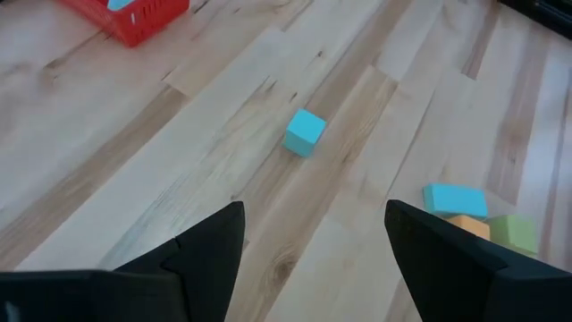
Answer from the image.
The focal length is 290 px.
| the spot at <268, 217> depth (from camera) (m) | 0.261 |
| deeper object, the spot at <52, 152> vs the spot at <535, 55> | spot at <535, 55> |
| camera-to-spot at <492, 240> distance (m) | 0.281 |
| depth of the spot at <359, 38> (m) | 0.383 |
| the spot at <291, 267> depth (from camera) (m) | 0.247 |
| line length the spot at <492, 240> to the spot at <268, 217> (m) | 0.220 |
| the spot at <437, 262> range from camera (m) | 0.075 |
